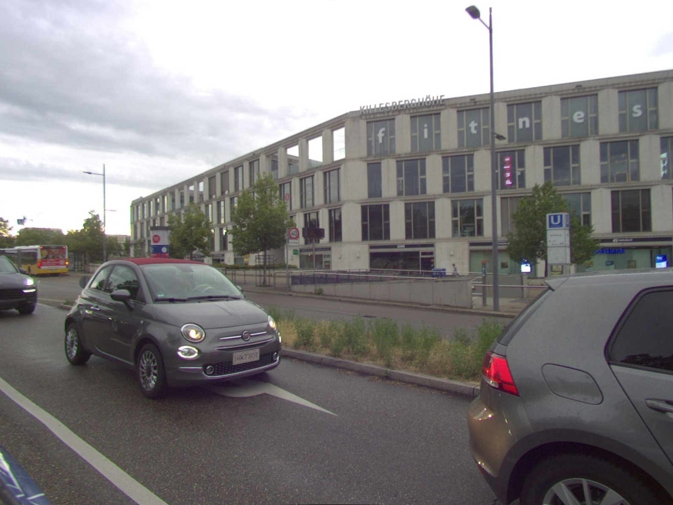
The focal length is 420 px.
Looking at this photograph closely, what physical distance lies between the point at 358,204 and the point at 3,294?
105 feet

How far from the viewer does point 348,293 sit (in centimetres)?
1871

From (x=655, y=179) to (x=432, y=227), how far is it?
17520 millimetres

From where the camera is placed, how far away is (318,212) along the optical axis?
145ft

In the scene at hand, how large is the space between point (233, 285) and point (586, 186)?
36762 mm

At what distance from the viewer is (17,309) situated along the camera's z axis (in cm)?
1161

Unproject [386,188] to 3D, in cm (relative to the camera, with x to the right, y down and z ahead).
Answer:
(476, -591, 3962)

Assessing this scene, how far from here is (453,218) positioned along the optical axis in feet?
125

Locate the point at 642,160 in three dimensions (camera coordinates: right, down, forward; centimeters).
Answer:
(2443, -712, 3354)

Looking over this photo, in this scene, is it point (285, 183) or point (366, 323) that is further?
point (285, 183)

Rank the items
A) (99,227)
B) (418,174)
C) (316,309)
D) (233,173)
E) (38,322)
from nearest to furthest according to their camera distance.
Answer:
1. (38,322)
2. (316,309)
3. (418,174)
4. (99,227)
5. (233,173)

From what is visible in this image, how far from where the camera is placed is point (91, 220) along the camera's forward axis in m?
45.0

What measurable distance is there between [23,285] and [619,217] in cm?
3905

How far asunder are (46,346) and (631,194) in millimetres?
39989

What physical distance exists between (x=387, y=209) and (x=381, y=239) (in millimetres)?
3125

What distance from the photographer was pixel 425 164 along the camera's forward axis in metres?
38.7

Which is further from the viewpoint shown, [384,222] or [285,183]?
[285,183]

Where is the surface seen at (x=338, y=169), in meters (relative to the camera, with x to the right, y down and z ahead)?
(0.19, -8.07, 41.97)

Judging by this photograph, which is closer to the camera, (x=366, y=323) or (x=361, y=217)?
(x=366, y=323)

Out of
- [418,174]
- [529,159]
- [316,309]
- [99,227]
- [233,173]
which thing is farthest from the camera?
[233,173]

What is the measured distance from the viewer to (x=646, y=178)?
33411 mm

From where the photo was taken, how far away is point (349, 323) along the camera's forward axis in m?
11.6

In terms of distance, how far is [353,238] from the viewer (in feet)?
133
